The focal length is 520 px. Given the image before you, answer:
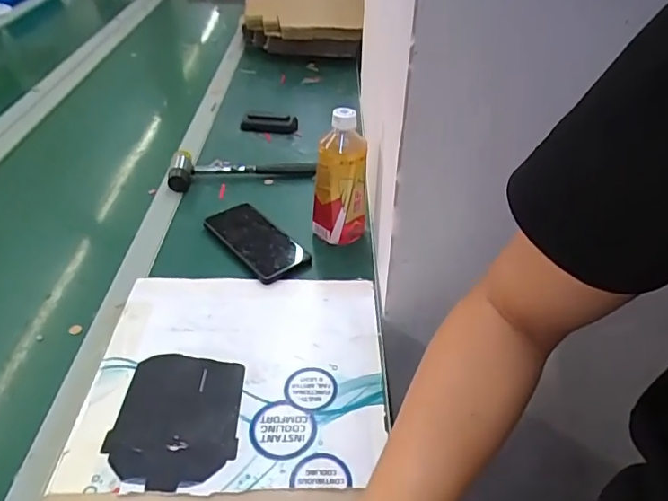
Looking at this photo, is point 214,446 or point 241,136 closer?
point 214,446

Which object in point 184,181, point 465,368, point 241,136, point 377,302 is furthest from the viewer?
point 241,136

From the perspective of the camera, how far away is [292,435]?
50.9 cm

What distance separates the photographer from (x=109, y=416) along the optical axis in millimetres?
519

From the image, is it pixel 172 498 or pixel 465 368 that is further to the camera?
pixel 172 498

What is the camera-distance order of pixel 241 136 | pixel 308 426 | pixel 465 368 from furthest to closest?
pixel 241 136 > pixel 308 426 > pixel 465 368

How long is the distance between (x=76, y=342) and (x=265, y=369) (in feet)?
0.76

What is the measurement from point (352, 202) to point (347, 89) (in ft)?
2.06

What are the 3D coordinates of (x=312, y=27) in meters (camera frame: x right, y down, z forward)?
(-0.049, -0.518, 1.212)

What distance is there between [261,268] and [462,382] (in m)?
0.38

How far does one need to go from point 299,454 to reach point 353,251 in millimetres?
326

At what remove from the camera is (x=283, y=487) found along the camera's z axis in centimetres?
46.6

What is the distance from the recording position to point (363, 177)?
68.1 cm

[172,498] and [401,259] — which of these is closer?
[172,498]

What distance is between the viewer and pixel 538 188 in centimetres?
32.0

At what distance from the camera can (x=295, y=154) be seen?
3.043 ft

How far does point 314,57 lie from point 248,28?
20.6 centimetres

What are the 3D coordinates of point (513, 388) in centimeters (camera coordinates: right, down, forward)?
(12.2, 9.4, 35.5)

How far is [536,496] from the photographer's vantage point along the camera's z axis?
0.89 metres

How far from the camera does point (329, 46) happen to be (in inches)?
49.37

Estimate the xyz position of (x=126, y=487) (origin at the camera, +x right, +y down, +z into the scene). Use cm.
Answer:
(-18.4, 21.0, 46.6)

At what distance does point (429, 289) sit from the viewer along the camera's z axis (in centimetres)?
60.6

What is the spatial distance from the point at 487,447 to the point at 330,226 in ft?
1.37
